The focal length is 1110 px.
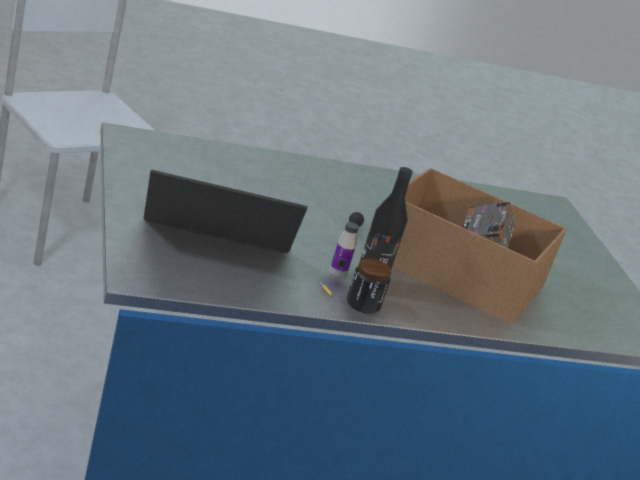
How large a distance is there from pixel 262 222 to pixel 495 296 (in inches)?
22.52

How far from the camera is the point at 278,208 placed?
2.44 meters

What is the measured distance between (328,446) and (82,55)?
3.93 meters

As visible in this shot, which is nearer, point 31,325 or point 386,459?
point 386,459

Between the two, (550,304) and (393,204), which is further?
(550,304)

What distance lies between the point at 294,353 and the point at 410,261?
2.408 ft

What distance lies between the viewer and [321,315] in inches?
94.75

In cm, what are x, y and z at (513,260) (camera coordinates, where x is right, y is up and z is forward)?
(44.3, -4.7, 253.9)

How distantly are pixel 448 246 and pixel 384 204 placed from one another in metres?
0.22

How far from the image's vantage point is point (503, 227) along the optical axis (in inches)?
103.52

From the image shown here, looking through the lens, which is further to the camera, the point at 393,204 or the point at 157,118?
the point at 157,118

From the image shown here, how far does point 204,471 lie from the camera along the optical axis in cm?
209.6

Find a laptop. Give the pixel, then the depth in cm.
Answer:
(222, 212), 248.9 cm

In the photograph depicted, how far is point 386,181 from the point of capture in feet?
10.29

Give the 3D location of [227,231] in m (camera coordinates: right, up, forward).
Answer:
(-0.214, 0.020, 2.564)

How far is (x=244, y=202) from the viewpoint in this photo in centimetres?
243.6

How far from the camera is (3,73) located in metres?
5.16

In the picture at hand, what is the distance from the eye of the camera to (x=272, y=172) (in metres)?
2.99
